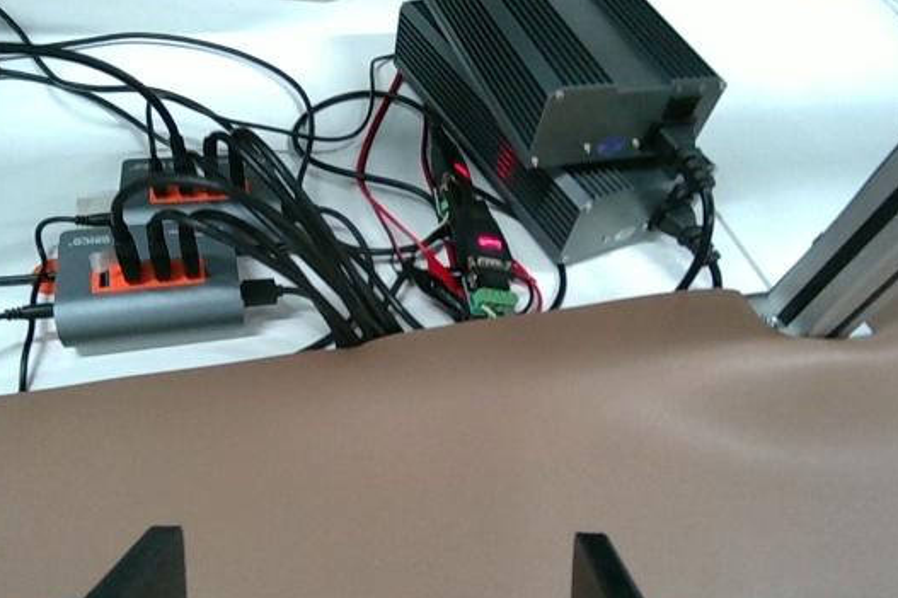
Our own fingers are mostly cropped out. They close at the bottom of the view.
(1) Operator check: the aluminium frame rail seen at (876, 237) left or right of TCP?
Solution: Right.
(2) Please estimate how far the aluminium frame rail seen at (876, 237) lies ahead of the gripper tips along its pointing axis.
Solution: 0.196 m.
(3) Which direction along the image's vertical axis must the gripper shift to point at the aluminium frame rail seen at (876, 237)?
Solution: Up.
